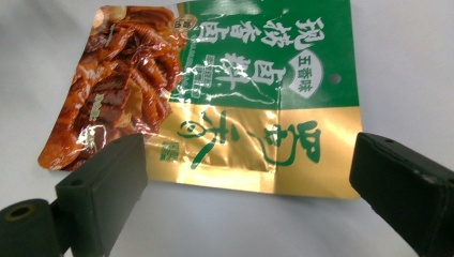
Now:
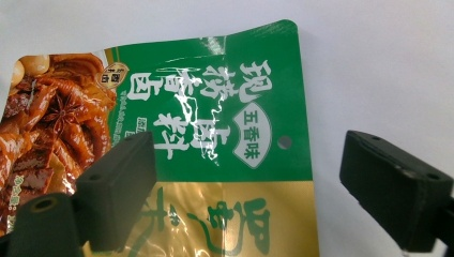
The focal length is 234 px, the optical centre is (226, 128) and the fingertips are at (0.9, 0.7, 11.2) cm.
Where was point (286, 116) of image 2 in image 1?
[336, 59]
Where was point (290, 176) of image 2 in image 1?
[339, 103]
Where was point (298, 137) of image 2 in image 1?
[346, 74]
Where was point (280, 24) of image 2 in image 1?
out of view
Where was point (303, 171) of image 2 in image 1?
[351, 99]
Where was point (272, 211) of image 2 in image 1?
[323, 130]
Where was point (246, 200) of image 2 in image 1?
[299, 123]
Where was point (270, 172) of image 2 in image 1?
[321, 101]
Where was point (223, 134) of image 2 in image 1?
[279, 73]
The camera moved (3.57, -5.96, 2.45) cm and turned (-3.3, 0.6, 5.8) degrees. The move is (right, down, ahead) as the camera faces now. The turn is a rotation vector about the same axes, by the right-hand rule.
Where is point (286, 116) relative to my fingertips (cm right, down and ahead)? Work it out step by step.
In image 1: (336, 59)
Lens distortion: small
Corrected for the turn = (336, 59) rotated by (3.3, -0.6, -5.8) degrees = (327, 34)
Disparity in y = 34 - 116 = -82 px
Pixels from centre = 34 - 128 = -94 px
Depth = (focal length * move down - pixels from centre * move ahead) / disparity = (234 * (-5.96) - (-94) * 2.45) / (-82) = (-1394.64 - (-230.3)) / (-82) = -1164.34 / (-82) = 14.2 cm
Right of the camera = (x - centre x) * depth / focal length = (286 - 226) * 14.2 / 234 = 3.6 cm
Down from the camera = (y - centre y) * depth / focal length = (116 - 128) * 14.2 / 234 = -0.7 cm
Offset = (right, down, depth) - fingertips = (3.6, -0.7, 14.2) - (0.9, 0.7, 11.2) = (2.7, -1.4, 3.0) cm
Between the fingers? no
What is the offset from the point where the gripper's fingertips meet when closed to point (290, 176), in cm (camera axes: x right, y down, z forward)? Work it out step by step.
In image 1: (339, 103)
Lens distortion: small
Corrected for the turn = (339, 103) rotated by (3.3, -0.6, -5.8) degrees = (333, 78)
Disparity in y = 78 - 176 = -98 px
Pixels from centre = 78 - 128 = -50 px
Depth = (focal length * move down - pixels from centre * move ahead) / disparity = (234 * (-5.96) - (-50) * 2.45) / (-98) = (-1394.64 - (-122.5)) / (-98) = -1272.14 / (-98) = 13.0 cm
Right of the camera = (x - centre x) * depth / focal length = (290 - 226) * 13.0 / 234 = 3.6 cm
Down from the camera = (y - centre y) * depth / focal length = (176 - 128) * 13.0 / 234 = 2.7 cm
Offset = (right, down, depth) - fingertips = (3.6, 2.7, 13.0) - (0.9, 0.7, 11.2) = (2.7, 2.0, 1.8) cm
Between the fingers? no
